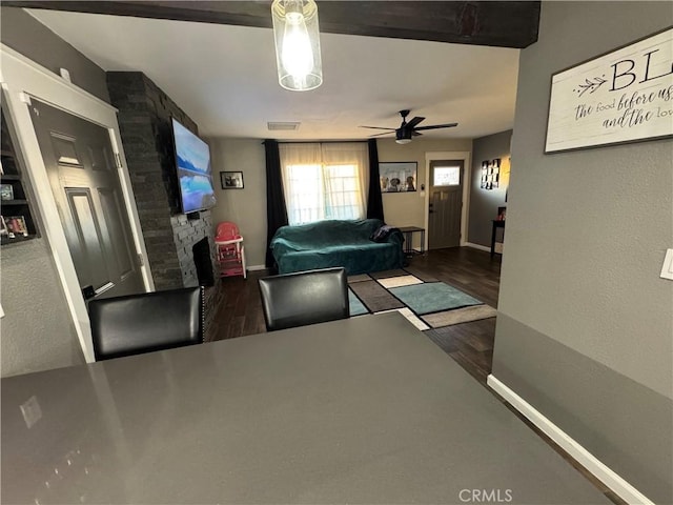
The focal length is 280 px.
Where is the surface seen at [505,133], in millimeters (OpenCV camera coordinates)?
(3104, -2195, 5113)

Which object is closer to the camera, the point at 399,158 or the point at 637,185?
the point at 637,185

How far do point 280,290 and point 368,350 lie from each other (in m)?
0.58

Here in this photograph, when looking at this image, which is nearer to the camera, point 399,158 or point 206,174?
point 206,174

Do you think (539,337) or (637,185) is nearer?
(637,185)

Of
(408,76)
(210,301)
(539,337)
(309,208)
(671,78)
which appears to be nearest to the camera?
(671,78)

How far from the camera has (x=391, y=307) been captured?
10.7 ft

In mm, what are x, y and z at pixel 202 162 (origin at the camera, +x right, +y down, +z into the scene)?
(-1615, -1083, 3350)

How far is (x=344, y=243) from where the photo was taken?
5129 mm

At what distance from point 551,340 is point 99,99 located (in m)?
3.25

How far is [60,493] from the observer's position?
22.0 inches

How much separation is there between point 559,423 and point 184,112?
4231mm

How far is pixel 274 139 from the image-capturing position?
4.84 metres

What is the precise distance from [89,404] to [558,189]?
81.8 inches

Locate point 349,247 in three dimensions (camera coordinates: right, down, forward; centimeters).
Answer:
(21, -8, 454)

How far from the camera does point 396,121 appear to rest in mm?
4012

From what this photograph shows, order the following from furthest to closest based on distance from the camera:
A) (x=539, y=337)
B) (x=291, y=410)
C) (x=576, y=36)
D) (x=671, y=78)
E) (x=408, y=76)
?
1. (x=408, y=76)
2. (x=539, y=337)
3. (x=576, y=36)
4. (x=671, y=78)
5. (x=291, y=410)

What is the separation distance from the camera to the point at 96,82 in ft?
6.49

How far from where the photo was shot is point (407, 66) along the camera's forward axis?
227 centimetres

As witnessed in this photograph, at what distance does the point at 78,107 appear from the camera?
5.59 ft

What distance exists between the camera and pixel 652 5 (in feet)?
3.34

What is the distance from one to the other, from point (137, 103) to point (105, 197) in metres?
0.81

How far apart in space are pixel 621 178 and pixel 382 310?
2.34 meters
